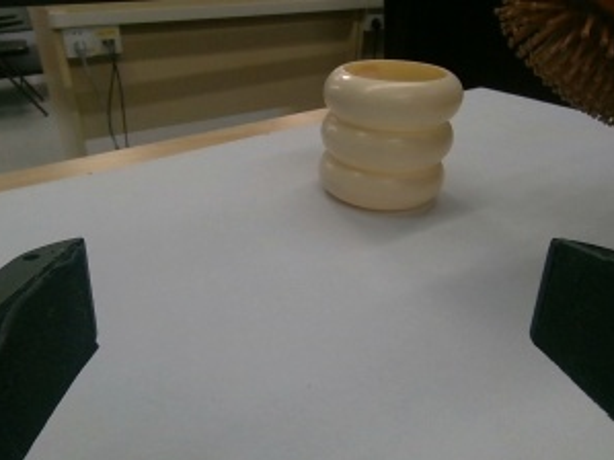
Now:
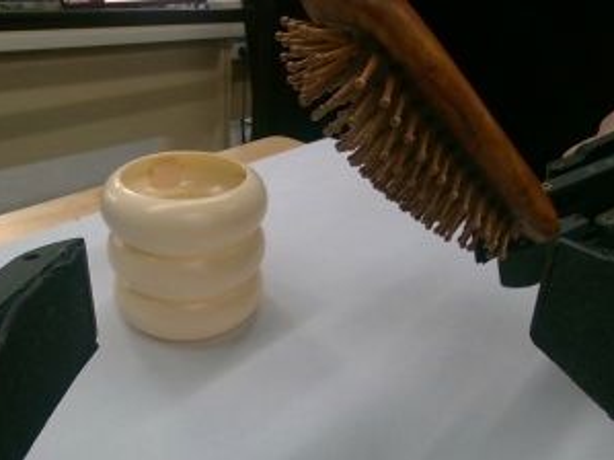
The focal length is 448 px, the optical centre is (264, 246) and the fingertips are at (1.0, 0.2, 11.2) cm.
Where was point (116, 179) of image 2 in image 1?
[337, 71]
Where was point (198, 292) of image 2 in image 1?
[394, 166]
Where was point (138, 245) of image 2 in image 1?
[352, 120]
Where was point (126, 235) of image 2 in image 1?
[343, 112]
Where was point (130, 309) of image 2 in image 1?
[333, 178]
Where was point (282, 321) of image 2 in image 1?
[458, 208]
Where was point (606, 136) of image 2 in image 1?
out of view
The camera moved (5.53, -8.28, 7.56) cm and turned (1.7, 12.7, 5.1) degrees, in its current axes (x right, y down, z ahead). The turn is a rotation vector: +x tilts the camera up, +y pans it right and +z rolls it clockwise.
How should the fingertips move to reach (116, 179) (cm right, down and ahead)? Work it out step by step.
Match in image 1: (337, 71)
Lens distortion: small
Without the rotation = (337, 71) rotated by (-1.7, -12.7, -5.1) degrees = (222, 86)
Shift in x = 222 - 116 = 106 px
Pixels from centre = 222 - 264 = -42 px
Depth = (focal length * move right - pixels from centre * move ahead) / shift = (448 * 5.53 - (-42) * 7.56) / 106 = (2477.44 - (-317.52)) / 106 = 2794.96 / 106 = 26.4 cm
Right of the camera = (x - centre x) * depth / focal length = (116 - 264) * 26.4 / 448 = -8.7 cm
Down from the camera = (y - centre y) * depth / focal length = (179 - 246) * 26.4 / 448 = -3.9 cm
Offset = (right, down, depth) - fingertips = (-8.7, -3.9, 26.4) - (1.0, 0.2, 11.2) = (-9.7, -4.1, 15.2) cm
Between the fingers? no
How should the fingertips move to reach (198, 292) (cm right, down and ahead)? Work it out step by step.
Match in image 1: (394, 166)
Lens distortion: small
Without the rotation = (394, 166) rotated by (-1.7, -12.7, -5.1) degrees = (284, 176)
Shift in y = 176 - 292 = -116 px
Pixels from centre = 176 - 246 = -70 px
Depth = (focal length * move down - pixels from centre * move ahead) / shift = (448 * (-8.28) - (-70) * 7.56) / (-116) = (-3709.44 - (-529.2)) / (-116) = -3180.24 / (-116) = 27.4 cm
Right of the camera = (x - centre x) * depth / focal length = (198 - 264) * 27.4 / 448 = -4.0 cm
Down from the camera = (y - centre y) * depth / focal length = (292 - 246) * 27.4 / 448 = 2.8 cm
Offset = (right, down, depth) - fingertips = (-4.0, 2.8, 27.4) - (1.0, 0.2, 11.2) = (-5.0, 2.6, 16.2) cm
Between the fingers? no
